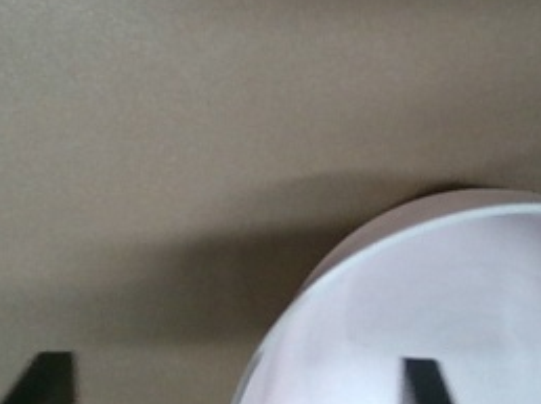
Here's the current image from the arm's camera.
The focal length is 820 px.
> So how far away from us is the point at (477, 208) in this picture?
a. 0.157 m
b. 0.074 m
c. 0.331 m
a.
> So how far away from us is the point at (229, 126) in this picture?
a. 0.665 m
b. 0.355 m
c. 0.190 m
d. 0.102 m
c.
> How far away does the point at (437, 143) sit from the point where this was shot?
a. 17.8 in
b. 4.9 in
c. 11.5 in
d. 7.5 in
d.
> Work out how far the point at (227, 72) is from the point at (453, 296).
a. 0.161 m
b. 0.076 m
b.
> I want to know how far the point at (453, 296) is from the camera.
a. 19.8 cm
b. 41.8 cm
a.
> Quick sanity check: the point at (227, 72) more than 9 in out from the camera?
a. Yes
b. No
b.
